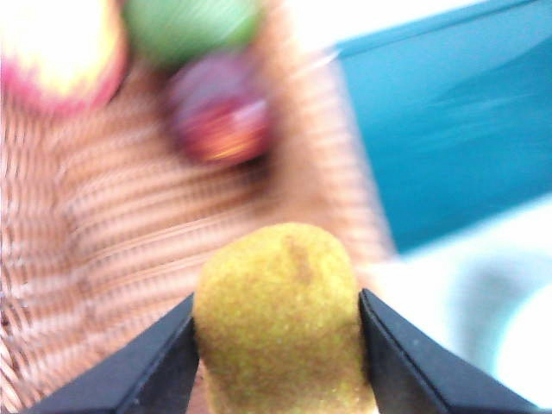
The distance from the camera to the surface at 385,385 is 10 cm.
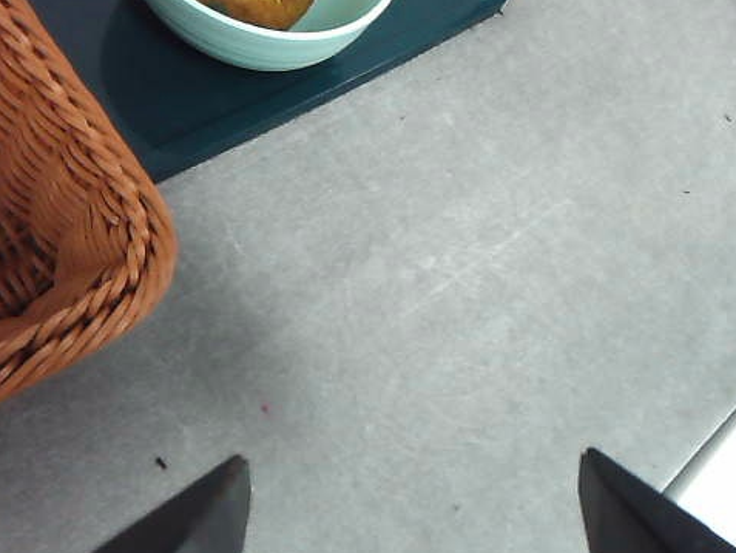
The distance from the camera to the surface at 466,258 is 34 cm.
